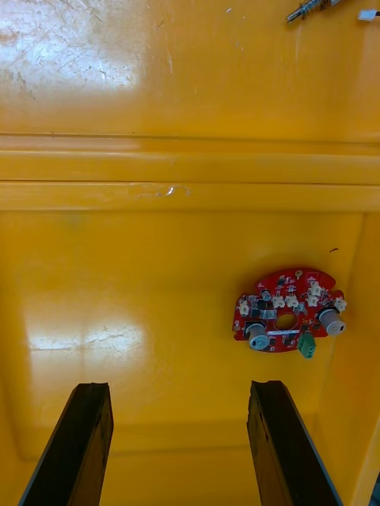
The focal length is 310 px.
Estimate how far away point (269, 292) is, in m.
0.241
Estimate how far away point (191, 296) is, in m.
0.254
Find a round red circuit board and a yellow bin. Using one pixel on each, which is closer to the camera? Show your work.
Round red circuit board: pixel (302, 294), depth ≈ 24.7 cm
Yellow bin: pixel (136, 182), depth ≈ 15.7 cm
Depths: 15.7 < 24.7
Closer to the camera: yellow bin
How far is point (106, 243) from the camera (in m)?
0.232
